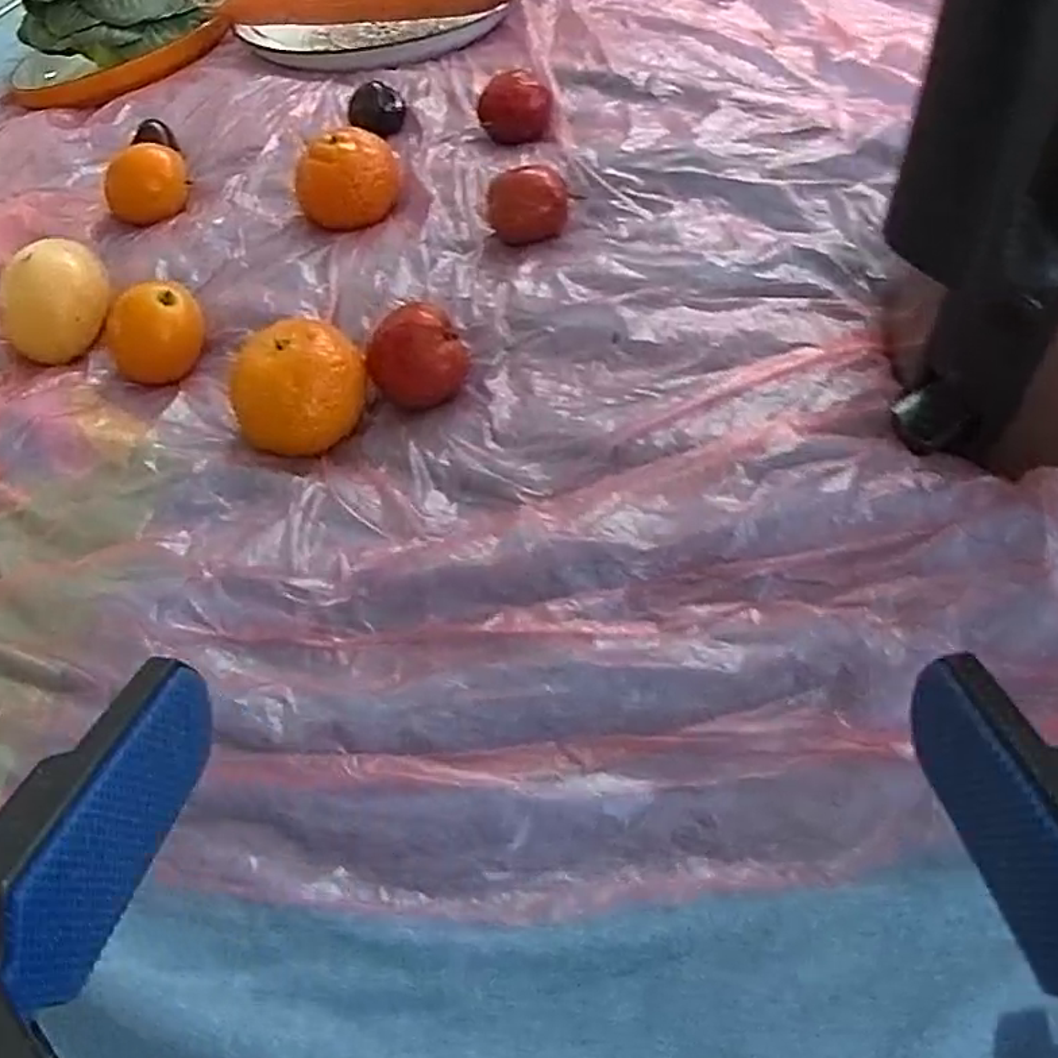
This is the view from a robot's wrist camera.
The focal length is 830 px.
Is the horizontal gap from the orange near x=298, y=375 to the left edge bigger than half the image width?
No
To line the yellow fruit near x=50, y=302 up vertically with the orange near x=298, y=375 in the picture, must the yellow fruit near x=50, y=302 slide to the right?
Yes
Rotate the picture so its left edge becomes the top. Is the yellow fruit near x=50, y=302 now above or below the apple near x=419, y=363?
Above
